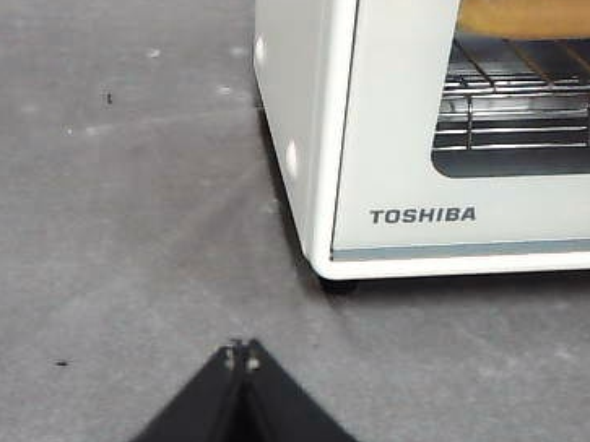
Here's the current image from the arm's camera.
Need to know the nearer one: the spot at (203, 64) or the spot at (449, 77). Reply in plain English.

Checking the spot at (203, 64) against the spot at (449, 77), the one with less depth is the spot at (449, 77).

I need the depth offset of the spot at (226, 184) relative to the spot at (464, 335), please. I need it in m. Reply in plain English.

From the viewpoint, the spot at (226, 184) is farther than the spot at (464, 335) by approximately 0.087 m.

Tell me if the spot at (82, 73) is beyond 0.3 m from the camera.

yep

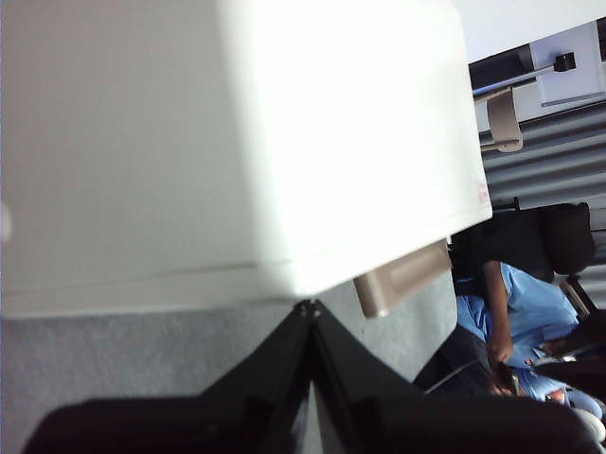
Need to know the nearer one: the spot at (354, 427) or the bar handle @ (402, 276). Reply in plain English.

Checking the spot at (354, 427) against the bar handle @ (402, 276), the one with less depth is the spot at (354, 427).

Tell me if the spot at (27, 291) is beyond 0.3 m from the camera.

nope

